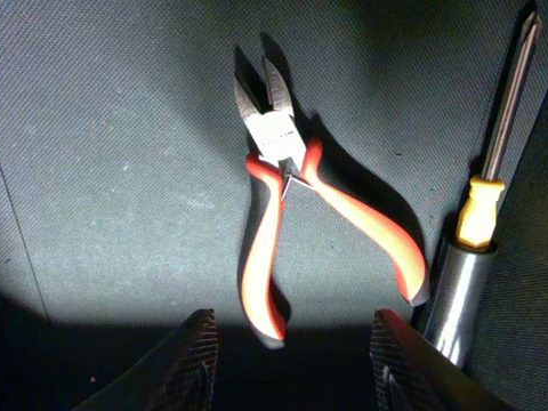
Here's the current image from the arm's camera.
- In 3D, how far are the fingertips from the yellow-handled screwdriver located at x=490, y=171?
- The gap from the gripper tips to the yellow-handled screwdriver located at x=490, y=171 is around 0.089m.
